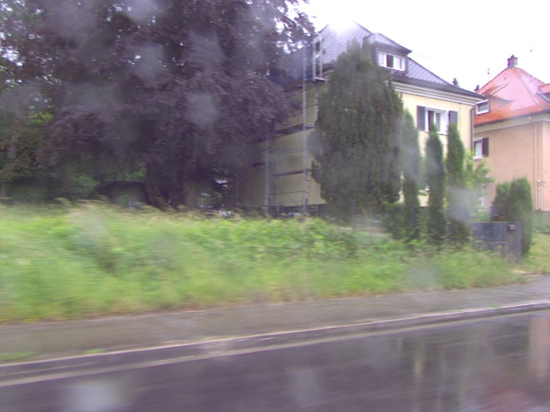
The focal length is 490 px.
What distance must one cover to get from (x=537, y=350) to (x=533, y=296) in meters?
27.6

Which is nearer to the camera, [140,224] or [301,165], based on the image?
[140,224]

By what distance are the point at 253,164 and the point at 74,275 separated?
879 inches

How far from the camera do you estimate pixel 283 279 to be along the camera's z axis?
904 cm

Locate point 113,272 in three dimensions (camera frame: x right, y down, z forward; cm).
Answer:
(-299, 117, 880)

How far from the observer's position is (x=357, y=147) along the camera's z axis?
20.5 meters

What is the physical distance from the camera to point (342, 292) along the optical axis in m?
9.64

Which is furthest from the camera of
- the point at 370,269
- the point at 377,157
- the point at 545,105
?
the point at 545,105

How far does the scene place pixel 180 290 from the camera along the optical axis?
7.71 metres

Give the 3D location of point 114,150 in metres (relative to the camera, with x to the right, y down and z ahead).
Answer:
(-6.88, -2.28, 20.48)

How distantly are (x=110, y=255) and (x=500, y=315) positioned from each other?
6.89 m

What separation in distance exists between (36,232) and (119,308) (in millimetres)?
3057

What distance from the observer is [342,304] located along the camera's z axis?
8108 mm

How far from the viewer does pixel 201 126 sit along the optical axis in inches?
800

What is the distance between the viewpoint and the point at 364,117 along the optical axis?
20.6 m

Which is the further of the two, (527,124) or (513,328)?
(527,124)

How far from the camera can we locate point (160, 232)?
9846 mm

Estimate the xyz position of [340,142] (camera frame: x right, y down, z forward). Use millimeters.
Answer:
(2593, -2482, 20654)

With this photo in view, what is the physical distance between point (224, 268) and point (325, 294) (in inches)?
80.5

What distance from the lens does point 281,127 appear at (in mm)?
24924

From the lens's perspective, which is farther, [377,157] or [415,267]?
[377,157]

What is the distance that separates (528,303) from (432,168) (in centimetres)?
639

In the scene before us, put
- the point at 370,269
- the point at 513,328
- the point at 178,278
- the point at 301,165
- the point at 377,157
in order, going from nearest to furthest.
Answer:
the point at 178,278, the point at 370,269, the point at 513,328, the point at 377,157, the point at 301,165
